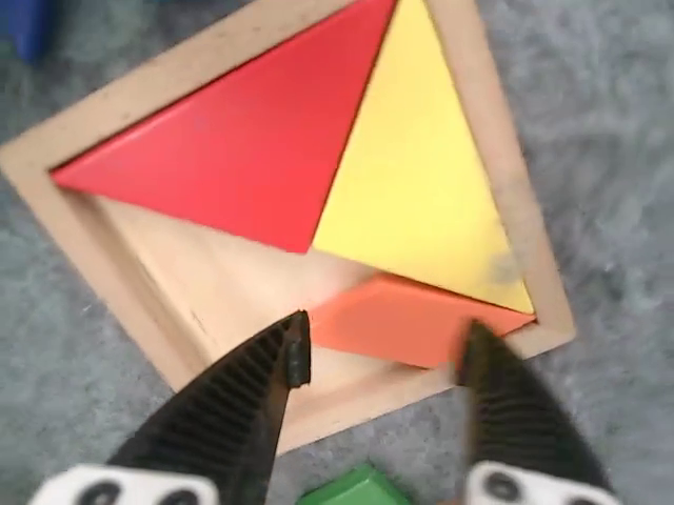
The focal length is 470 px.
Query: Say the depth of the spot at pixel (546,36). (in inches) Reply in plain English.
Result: Seen from the camera, the spot at pixel (546,36) lies at a depth of 4.9 inches.
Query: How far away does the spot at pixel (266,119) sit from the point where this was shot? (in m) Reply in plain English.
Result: In camera coordinates, the spot at pixel (266,119) has a depth of 0.123 meters.
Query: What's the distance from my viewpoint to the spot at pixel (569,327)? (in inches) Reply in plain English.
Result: The depth of the spot at pixel (569,327) is 5.9 inches.
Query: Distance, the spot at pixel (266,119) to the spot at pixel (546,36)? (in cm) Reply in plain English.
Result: The spot at pixel (266,119) and the spot at pixel (546,36) are 7.6 centimeters apart.
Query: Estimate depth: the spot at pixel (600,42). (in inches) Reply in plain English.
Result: The spot at pixel (600,42) is at a depth of 4.9 inches.
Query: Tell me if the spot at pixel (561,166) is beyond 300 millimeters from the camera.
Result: No.
